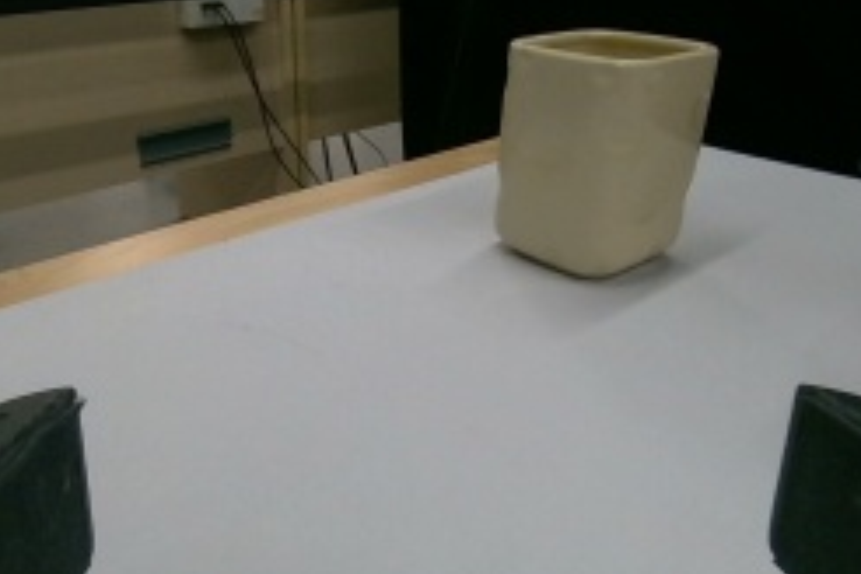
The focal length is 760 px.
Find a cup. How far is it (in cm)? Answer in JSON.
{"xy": [607, 85], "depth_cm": 33.6}
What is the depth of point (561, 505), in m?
0.246
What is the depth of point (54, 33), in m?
1.285
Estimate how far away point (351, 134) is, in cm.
180.3
